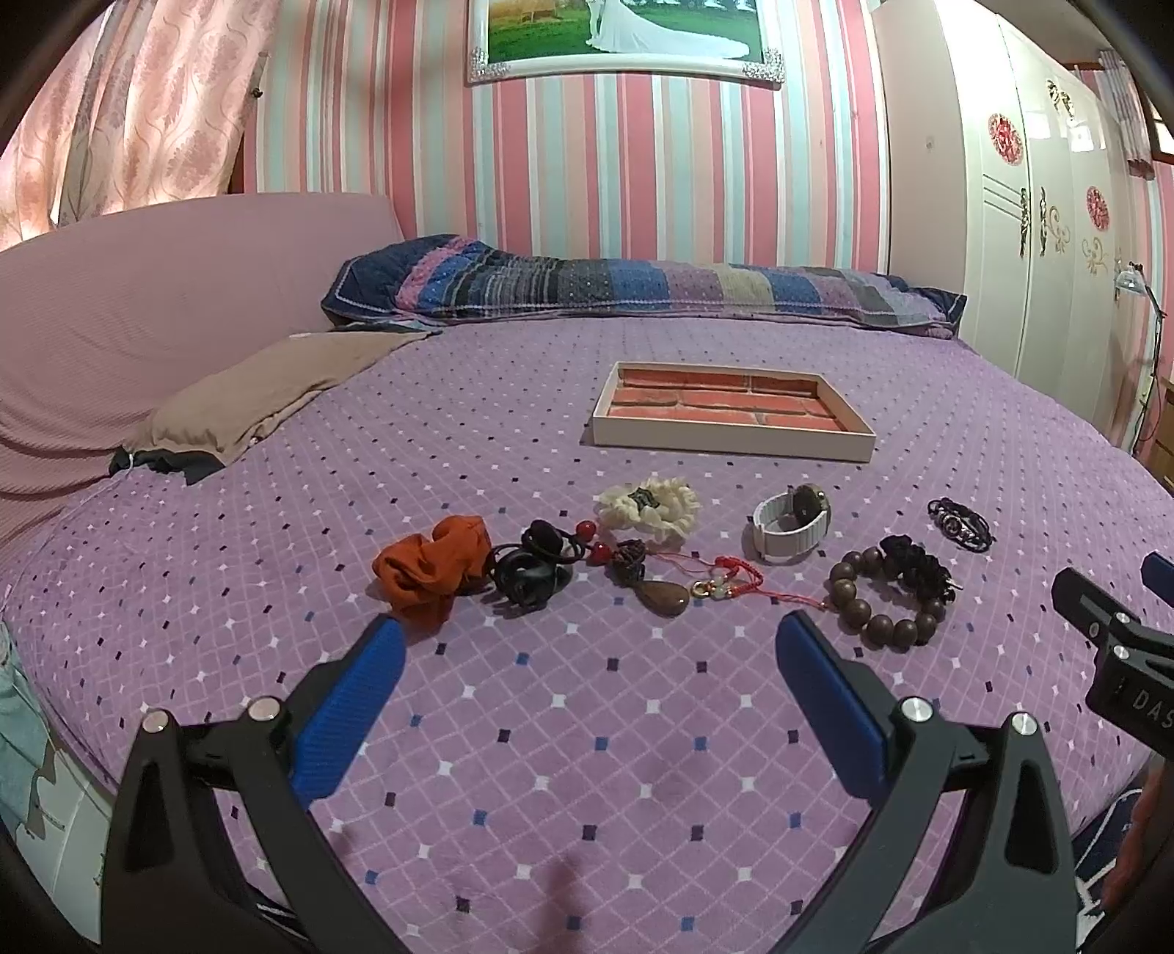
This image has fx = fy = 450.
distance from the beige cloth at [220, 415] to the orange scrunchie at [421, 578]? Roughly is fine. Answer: approx. 67 cm
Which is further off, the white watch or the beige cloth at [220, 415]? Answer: the beige cloth
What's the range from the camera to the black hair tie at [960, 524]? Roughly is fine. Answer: approx. 31 cm
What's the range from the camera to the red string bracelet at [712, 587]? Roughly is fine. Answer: approx. 29 cm
